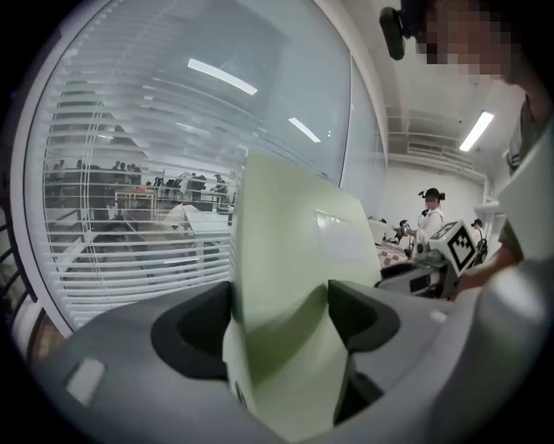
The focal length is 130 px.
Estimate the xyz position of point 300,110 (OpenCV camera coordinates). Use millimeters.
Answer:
(81, -368, 362)

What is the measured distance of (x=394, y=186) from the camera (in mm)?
2544

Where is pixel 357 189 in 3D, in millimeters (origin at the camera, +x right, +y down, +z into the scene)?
(651, -240, 936)

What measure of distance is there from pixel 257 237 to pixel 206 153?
0.25 m

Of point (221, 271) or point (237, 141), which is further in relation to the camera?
point (221, 271)

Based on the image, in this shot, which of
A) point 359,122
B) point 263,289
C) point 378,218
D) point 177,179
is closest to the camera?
point 263,289

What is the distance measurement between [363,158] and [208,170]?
1179mm

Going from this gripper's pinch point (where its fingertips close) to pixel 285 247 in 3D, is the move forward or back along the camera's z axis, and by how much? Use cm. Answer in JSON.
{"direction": "back", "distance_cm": 1.9}

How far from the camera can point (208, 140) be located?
0.23 meters

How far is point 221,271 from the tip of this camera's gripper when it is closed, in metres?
0.28

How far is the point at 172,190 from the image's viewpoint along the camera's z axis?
211 mm

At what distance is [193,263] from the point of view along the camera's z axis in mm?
269

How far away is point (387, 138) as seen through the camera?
80.55 inches

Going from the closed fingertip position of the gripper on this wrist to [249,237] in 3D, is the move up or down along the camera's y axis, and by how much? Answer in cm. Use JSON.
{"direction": "up", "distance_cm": 4.2}

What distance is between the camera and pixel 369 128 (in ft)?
3.08

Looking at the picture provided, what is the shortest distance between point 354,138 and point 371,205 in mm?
1400

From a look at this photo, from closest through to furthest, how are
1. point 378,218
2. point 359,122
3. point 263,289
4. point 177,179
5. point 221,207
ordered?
point 263,289, point 177,179, point 221,207, point 359,122, point 378,218

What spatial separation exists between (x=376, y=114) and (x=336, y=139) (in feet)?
4.60

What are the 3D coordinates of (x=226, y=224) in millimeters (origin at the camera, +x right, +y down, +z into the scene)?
(-125, 12, 310)

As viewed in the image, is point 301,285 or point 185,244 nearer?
point 301,285

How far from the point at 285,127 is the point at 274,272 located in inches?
16.14

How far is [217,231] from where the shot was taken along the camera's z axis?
0.30 meters

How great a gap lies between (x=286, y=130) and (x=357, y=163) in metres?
0.72

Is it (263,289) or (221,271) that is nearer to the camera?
(263,289)

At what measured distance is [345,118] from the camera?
1.851 feet

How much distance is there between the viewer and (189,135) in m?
0.20

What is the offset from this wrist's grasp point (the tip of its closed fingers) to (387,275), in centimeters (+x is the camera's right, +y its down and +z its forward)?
(20.8, 5.6, 8.8)
